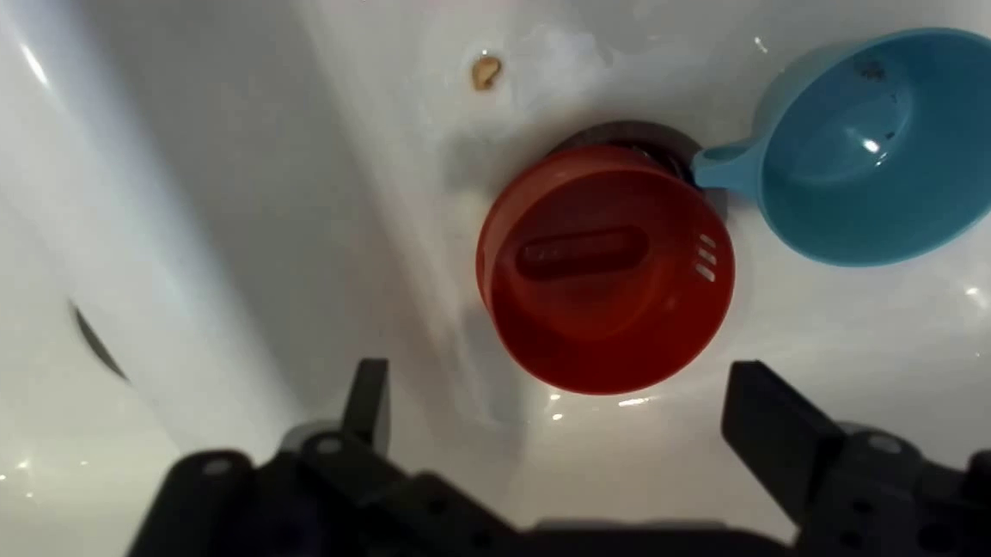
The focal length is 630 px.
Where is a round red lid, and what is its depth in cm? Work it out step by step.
Location: (605, 284)
Edges: (530, 168), (677, 372)
Size in pixels = sqrt((677 - 530)^2 + (372 - 168)^2) = 251 px
Physical size: about 13.0 cm
Depth = focal length * physical size / size in pixels = 630 * 13.0 / 251 = 32.6 cm
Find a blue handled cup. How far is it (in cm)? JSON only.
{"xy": [879, 156], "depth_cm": 30.0}
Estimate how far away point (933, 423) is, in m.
0.329
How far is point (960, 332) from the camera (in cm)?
34.5
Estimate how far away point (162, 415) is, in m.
0.236
